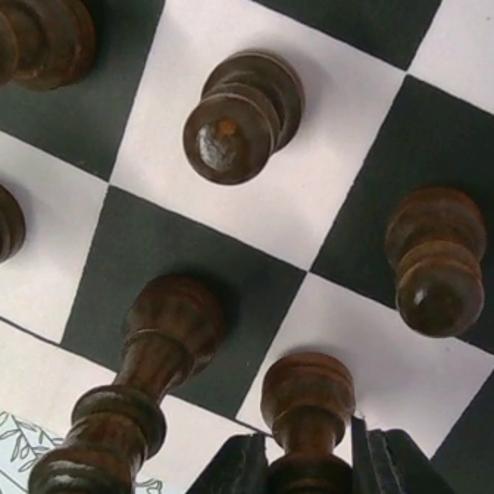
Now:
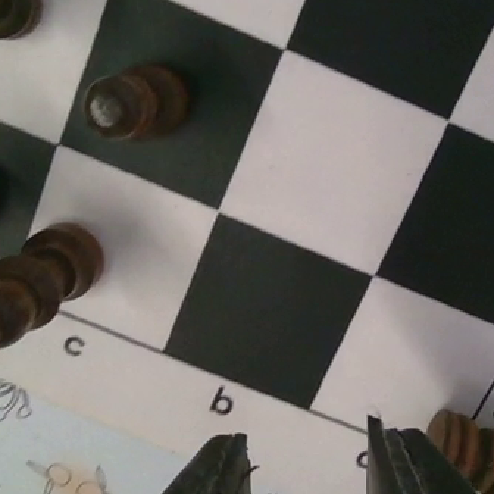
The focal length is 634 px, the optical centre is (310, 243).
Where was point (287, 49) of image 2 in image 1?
out of view
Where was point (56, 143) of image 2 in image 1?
[306, 270]
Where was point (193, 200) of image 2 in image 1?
[470, 345]
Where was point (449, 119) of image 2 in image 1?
out of view
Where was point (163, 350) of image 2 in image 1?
hidden
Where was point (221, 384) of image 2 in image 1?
out of view
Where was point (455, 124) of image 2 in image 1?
out of view
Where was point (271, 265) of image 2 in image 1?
out of view
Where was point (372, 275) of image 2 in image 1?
out of view
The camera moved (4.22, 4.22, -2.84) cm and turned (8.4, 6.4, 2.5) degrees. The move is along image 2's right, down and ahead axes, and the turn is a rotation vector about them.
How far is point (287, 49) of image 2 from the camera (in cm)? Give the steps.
Match in image 1: out of view, so can't triangulate
Depth ≈ 12.9 cm
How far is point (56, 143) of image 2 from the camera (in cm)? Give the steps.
Match in image 1: (306, 270)
Lens distortion: small
With the camera's turn undone = (306, 270) rotated by (-8.4, -6.4, -2.5) degrees = (237, 367)
Parallax in y = 367 − 143 = 224 px
Pixels from centre = 367 − 243 = 124 px
Depth = (focal length × move down − pixels from centre × move ahead) / parallax = (634 × 4.22 − 124 × (-2.84)) / 224 = (2675.48 − (-352.16)) / 224 = 3027.64 / 224 = 13.5 cm
